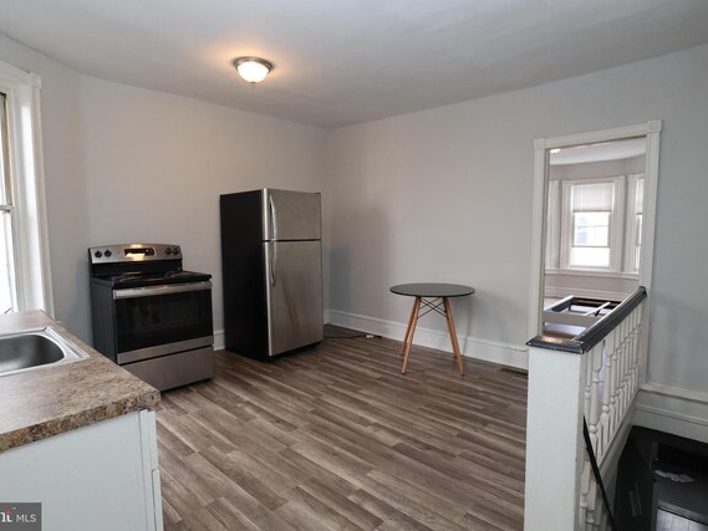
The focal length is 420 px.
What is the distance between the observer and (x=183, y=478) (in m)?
2.11

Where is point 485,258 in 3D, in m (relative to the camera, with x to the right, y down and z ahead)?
(1.23, -0.07, 3.88)

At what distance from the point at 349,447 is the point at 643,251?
2483 millimetres

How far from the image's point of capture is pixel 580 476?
4.89 feet

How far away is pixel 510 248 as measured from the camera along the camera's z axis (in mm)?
3713

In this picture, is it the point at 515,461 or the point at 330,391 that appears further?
the point at 330,391

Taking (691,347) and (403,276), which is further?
(403,276)

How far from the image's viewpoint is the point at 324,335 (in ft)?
15.7

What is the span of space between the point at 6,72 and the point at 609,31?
3671 millimetres

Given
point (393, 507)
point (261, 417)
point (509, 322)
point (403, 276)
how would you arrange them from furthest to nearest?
point (403, 276) > point (509, 322) > point (261, 417) > point (393, 507)

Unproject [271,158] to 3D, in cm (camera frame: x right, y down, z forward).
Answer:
(-90, -118, 458)

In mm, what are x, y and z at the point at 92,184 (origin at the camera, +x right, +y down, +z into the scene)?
(-2076, -643, 3316)

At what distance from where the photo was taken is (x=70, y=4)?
219 centimetres

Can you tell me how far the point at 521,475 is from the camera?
2152 millimetres

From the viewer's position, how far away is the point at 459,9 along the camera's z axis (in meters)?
2.25

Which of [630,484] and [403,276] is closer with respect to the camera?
[630,484]

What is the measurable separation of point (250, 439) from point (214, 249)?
219cm

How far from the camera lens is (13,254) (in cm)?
275

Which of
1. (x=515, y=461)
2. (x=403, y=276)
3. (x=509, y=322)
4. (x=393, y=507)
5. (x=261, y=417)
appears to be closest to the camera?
(x=393, y=507)

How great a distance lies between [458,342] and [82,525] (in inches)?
140

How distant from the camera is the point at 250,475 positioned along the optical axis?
2.14 metres

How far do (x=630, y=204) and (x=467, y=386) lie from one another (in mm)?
5202

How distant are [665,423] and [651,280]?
3.31ft
